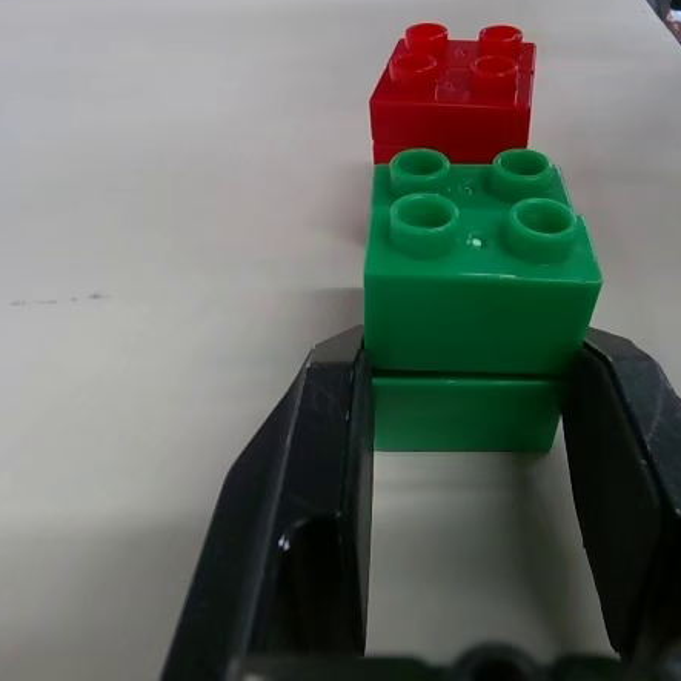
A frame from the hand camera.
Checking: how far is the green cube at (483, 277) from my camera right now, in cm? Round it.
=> Roughly 8 cm.
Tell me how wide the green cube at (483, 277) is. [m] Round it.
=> Roughly 0.03 m.
